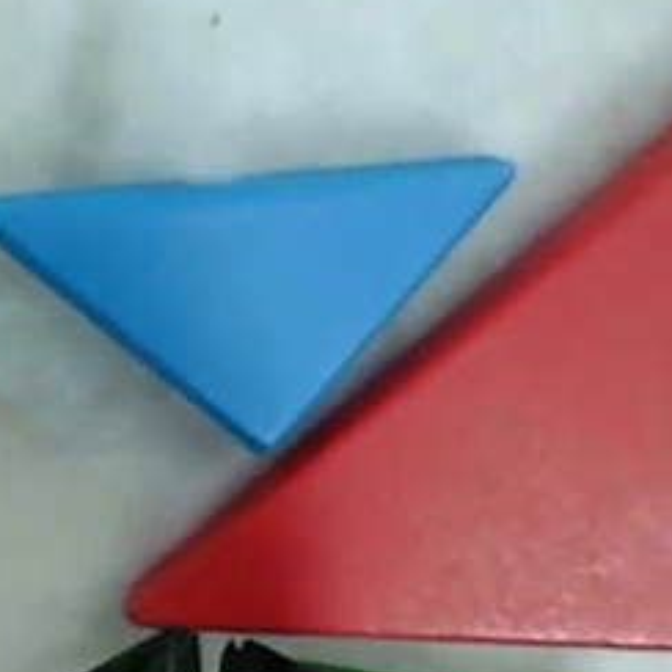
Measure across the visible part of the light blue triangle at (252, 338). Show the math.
Actual size ≈ 2.5 cm
Edges: (239, 177), (262, 451)
Apparent size = √((262 - 239)² + (451 - 177)²) = 275 px
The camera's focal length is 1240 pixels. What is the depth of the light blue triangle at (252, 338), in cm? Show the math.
Distance from the camera = focal length · actual size / apparent size = 1240 · 2.5 / 275 = 11.3 cm
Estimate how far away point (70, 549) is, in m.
0.12
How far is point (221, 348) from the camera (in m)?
0.11
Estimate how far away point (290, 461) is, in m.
0.12
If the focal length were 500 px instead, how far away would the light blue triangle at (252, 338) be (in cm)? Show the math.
Distance from the camera = focal length · actual size / apparent size = 500 · 2.5 / 275 = 4.5 cm
